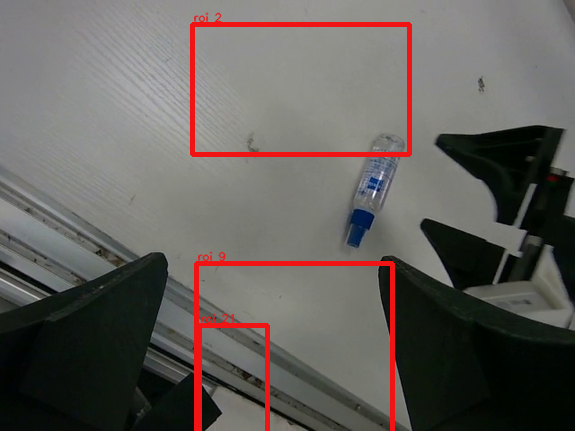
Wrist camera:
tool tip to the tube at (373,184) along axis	7.1 inches
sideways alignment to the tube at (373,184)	3.8 inches to the right
